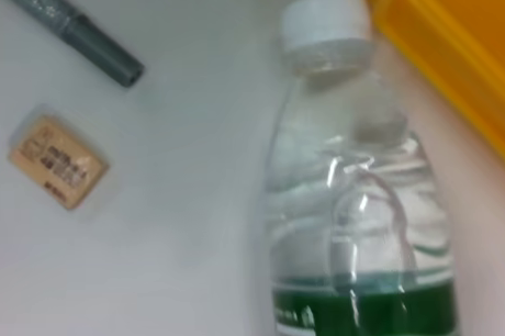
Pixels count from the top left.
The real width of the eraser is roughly 0.024m.
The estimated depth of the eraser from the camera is 0.254m.
